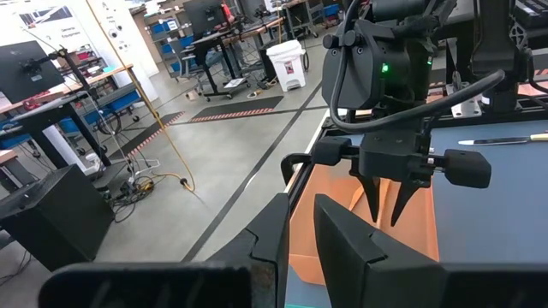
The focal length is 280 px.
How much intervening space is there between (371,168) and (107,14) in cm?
601.5

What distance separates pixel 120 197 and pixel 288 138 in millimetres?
1689

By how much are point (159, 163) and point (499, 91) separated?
3.058 meters

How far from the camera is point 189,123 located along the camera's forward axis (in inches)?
156.82

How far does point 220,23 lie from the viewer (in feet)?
13.367

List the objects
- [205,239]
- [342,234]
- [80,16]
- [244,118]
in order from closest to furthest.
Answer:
[342,234], [205,239], [244,118], [80,16]

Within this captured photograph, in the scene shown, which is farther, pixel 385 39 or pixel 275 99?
pixel 275 99

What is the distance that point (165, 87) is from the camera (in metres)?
5.732

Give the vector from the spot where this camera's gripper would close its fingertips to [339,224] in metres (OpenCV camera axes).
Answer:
(0.007, 0.000, -0.032)

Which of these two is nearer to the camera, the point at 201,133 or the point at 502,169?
the point at 502,169

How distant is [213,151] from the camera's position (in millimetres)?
2947

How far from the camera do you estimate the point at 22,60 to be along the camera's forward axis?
2260 millimetres

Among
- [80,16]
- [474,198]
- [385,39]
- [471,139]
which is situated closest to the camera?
[385,39]

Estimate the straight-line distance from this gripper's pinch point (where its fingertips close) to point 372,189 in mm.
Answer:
252

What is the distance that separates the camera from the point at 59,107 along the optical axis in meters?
2.530

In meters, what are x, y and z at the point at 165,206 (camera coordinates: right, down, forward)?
(-0.916, 0.414, 2.286)

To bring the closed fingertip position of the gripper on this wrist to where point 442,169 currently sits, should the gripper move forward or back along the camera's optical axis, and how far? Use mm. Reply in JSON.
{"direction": "forward", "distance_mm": 166}

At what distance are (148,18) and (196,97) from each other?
205.8cm

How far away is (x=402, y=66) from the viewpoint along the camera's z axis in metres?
0.260

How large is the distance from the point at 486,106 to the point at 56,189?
2.327 meters

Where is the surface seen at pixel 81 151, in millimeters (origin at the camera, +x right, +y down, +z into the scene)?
(-2290, -56, 3232)

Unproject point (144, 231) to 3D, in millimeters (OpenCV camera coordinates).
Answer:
(-995, 564, 2077)

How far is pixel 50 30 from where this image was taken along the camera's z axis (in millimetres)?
4461

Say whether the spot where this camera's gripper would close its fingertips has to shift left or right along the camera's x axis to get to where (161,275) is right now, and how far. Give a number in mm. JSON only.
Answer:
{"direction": "left", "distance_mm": 25}

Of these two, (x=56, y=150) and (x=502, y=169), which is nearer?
(x=502, y=169)

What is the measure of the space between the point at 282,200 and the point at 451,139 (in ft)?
1.884

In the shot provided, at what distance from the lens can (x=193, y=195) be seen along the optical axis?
2.309 meters
